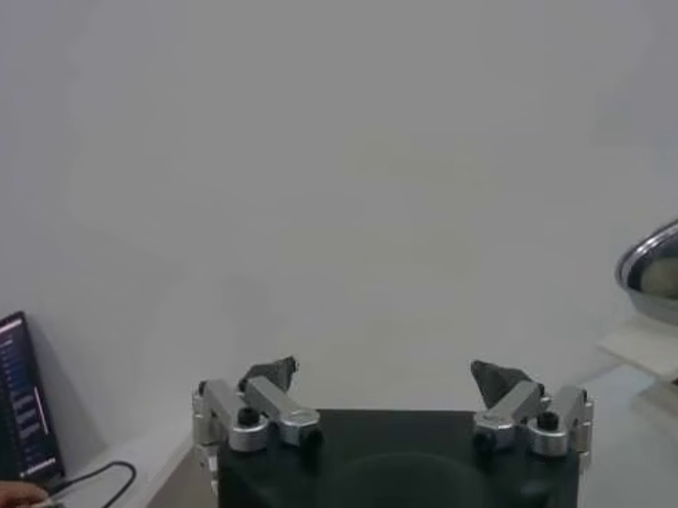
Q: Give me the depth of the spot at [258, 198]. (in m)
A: 0.677 metres
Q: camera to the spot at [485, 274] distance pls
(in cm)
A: 65.6 centimetres
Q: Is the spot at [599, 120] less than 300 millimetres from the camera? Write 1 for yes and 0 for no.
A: 0
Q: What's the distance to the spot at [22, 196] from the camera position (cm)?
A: 70.9 centimetres
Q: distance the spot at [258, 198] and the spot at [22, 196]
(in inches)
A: 14.1 inches
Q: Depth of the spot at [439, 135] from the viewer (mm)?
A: 642 millimetres
